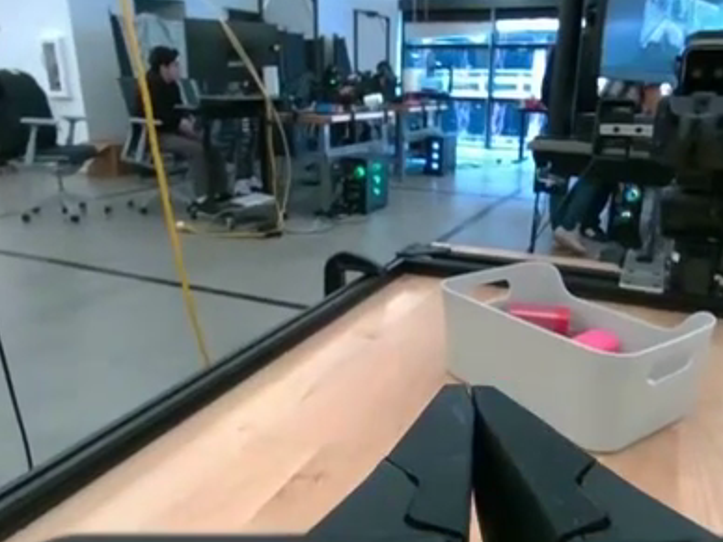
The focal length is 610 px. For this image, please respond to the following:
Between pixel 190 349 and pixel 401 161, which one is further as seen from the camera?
pixel 401 161

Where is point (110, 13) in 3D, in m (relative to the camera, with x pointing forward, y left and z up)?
(5.903, 2.314, 2.384)

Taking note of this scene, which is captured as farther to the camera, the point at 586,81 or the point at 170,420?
the point at 586,81

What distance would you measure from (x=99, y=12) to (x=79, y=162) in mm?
1533

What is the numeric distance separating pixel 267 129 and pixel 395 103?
1.293 metres

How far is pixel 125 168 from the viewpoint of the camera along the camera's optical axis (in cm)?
595.1

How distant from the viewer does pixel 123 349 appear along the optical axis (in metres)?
2.678

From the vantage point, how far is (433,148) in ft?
18.507

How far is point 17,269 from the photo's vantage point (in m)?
3.811

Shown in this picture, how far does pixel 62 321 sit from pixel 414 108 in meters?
3.704

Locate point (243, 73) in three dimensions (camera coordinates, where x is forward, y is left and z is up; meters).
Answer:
(4.905, 0.917, 1.547)

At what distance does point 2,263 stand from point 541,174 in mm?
3752

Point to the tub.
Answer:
(578, 379)

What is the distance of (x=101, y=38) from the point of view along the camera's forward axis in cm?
587.2

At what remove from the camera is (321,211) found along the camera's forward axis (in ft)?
17.125

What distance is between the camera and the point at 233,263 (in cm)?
390.5

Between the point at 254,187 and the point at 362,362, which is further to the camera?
the point at 254,187

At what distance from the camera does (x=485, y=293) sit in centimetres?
62.4
